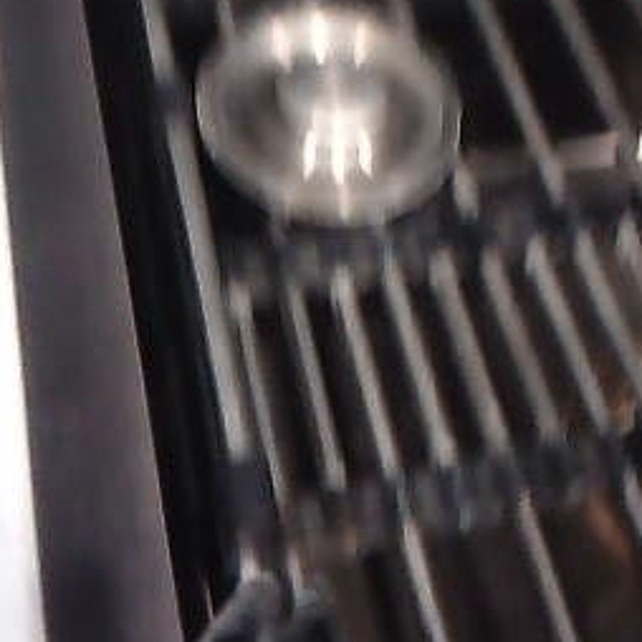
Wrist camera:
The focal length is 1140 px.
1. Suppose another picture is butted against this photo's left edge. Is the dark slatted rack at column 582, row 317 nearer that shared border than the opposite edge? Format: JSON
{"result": "no"}
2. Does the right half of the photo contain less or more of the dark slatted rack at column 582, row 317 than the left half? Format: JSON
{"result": "more"}
